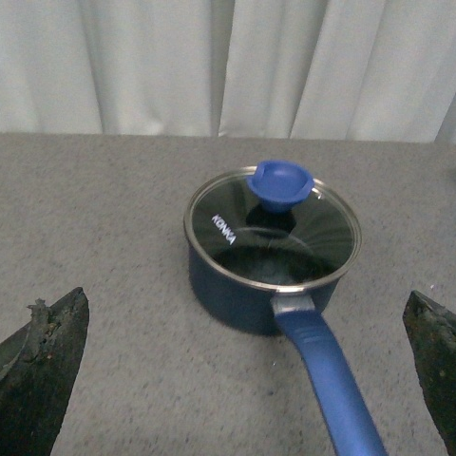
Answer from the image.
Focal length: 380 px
Compute the depth of the pot near (x=273, y=237) in camera coordinates. Roughly is fine. Write numbers in words.

thirty-five centimetres

How far sideways must you move the gripper to be aligned with the pot near (x=273, y=237)? Roughly is fine. Write numbers in words.

five centimetres right

How far is the lid near (x=224, y=237) from the end of the gripper fingers? Roughly is fine. Write numbers in words.

twenty-four centimetres

